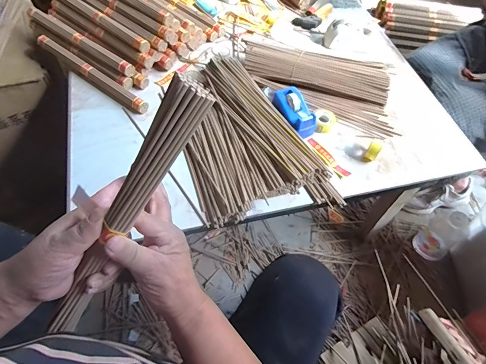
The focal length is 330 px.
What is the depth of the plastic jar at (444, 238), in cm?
94.6
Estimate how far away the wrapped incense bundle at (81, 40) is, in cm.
70.5
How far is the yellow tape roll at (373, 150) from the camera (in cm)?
63.2
